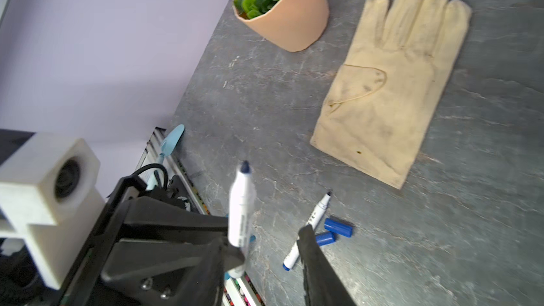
If the camera image is displayed rotated a half-turn, which side, right or left, would the potted plant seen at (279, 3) be on relative to the cream glove?
Right
Taking leftward in the camera view as positive, is the sideways position of the cream glove minus that of the gripper positive or negative?
Negative
